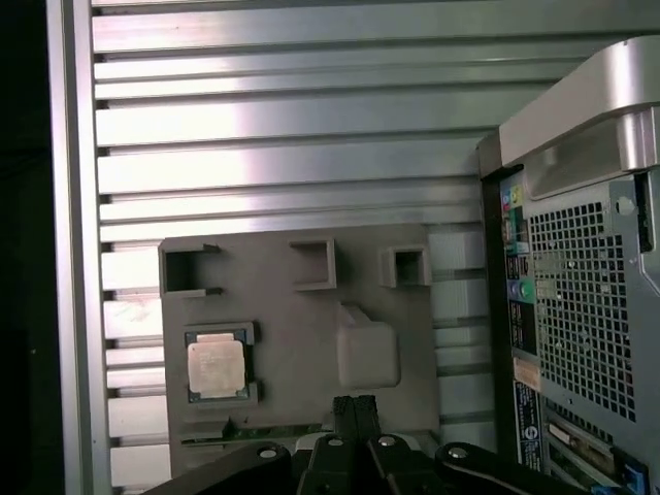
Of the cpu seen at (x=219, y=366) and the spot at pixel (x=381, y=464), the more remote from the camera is the cpu seen at (x=219, y=366).
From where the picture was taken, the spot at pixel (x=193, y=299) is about 0.329 m away.
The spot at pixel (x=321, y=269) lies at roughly 0.331 m from the camera.
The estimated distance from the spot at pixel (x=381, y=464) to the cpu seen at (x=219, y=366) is 0.233 m.
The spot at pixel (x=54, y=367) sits 1.149 m from the camera.
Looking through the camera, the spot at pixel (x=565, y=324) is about 0.250 m away.
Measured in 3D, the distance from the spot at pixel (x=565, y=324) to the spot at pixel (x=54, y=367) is 1.322 m.
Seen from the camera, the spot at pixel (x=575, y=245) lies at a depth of 0.235 m.
